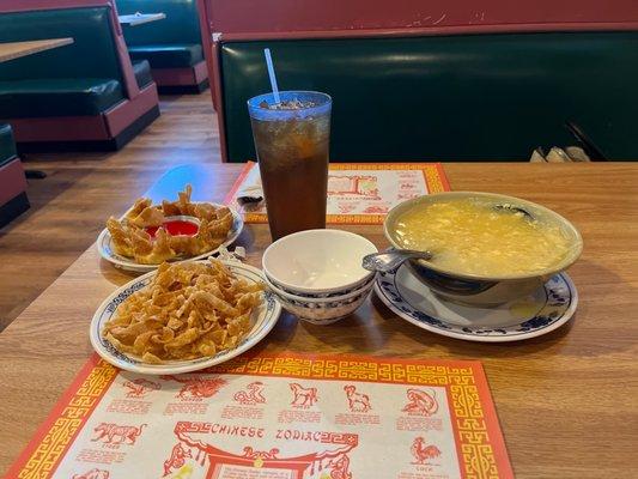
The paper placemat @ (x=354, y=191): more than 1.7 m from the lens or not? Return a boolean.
False
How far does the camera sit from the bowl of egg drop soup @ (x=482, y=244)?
Roughly 81.6 cm
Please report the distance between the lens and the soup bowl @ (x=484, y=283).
Roughly 73.1 cm
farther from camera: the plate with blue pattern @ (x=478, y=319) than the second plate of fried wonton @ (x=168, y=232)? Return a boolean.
False
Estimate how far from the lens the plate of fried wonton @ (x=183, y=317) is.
Roughly 76.5 cm
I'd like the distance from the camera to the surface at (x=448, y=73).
Roughly 149.1 cm
